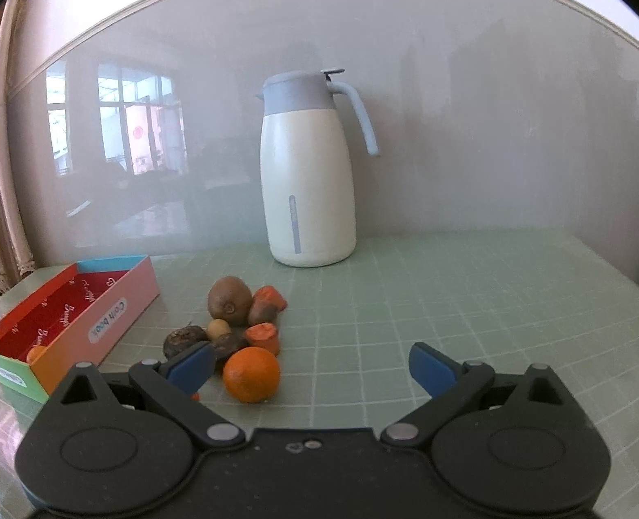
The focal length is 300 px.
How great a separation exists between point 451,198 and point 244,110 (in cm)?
38.2

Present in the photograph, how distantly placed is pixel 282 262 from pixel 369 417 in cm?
27.9

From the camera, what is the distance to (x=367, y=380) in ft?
0.71

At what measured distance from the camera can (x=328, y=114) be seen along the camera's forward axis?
1.173ft

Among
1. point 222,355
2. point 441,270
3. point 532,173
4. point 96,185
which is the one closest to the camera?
point 222,355

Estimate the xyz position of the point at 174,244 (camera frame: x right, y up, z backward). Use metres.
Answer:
(-0.287, 0.032, -0.555)

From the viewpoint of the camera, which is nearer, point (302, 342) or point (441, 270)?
point (302, 342)

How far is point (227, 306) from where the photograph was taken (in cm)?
27.6

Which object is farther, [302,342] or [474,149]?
[474,149]

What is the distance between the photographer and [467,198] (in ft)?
1.59

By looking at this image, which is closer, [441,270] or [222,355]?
[222,355]

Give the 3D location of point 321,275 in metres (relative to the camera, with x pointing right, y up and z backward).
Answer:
(0.003, -0.020, -0.392)

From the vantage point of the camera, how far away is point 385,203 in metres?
0.50

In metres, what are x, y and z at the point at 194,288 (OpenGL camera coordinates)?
(-0.169, -0.038, -0.388)

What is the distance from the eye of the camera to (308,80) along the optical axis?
0.34 metres

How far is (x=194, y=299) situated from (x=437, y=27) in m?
0.57

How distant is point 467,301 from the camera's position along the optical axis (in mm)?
302

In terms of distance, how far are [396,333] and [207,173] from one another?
0.42 meters

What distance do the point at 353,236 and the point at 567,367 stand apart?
32.0 cm

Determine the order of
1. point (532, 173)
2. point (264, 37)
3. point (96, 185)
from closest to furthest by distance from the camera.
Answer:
point (264, 37)
point (532, 173)
point (96, 185)

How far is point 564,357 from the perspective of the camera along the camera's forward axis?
0.20 m

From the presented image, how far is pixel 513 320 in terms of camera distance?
0.26 m

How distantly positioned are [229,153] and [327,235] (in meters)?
0.24
